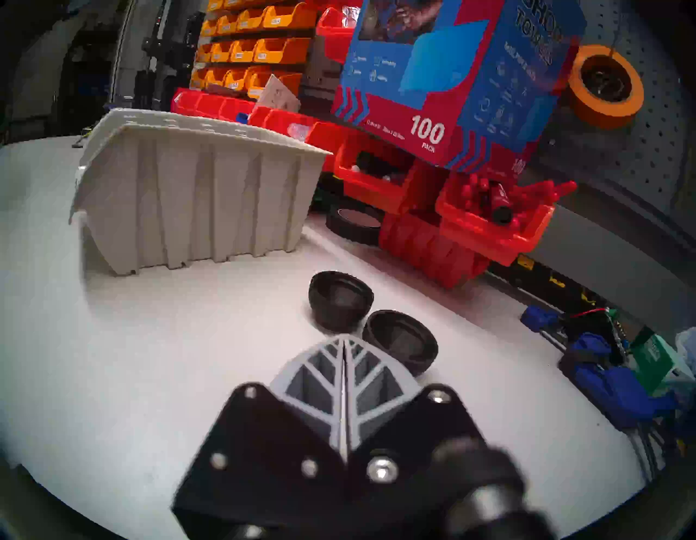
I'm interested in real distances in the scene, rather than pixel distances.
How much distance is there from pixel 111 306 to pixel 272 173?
176 millimetres

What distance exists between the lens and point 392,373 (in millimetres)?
88

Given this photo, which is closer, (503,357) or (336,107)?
(503,357)

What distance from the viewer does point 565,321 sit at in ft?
1.085

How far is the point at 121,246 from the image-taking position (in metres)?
0.191

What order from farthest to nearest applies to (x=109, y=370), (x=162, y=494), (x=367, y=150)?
(x=367, y=150) → (x=109, y=370) → (x=162, y=494)

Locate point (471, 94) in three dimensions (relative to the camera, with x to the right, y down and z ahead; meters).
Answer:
(0.099, -0.133, 0.184)

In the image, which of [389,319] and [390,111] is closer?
[389,319]

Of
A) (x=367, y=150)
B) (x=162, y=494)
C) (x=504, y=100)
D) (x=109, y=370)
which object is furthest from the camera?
(x=367, y=150)

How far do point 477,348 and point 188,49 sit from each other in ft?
2.898

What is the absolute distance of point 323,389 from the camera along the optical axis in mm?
85

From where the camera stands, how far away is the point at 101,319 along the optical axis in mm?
160

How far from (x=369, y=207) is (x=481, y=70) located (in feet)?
1.190

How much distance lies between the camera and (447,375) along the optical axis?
215mm

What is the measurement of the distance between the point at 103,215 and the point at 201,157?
0.087 meters

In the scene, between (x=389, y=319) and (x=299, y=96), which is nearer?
(x=389, y=319)

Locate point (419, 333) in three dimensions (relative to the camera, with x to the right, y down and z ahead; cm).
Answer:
(6.0, 5.3, 20.8)

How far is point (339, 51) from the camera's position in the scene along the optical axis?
1.083 ft

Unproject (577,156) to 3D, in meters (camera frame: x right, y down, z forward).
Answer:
(0.328, -0.157, 0.311)

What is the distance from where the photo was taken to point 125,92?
1279mm

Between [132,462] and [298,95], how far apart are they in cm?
67.1

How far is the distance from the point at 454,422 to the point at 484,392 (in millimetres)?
184

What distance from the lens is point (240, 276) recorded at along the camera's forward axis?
256 millimetres
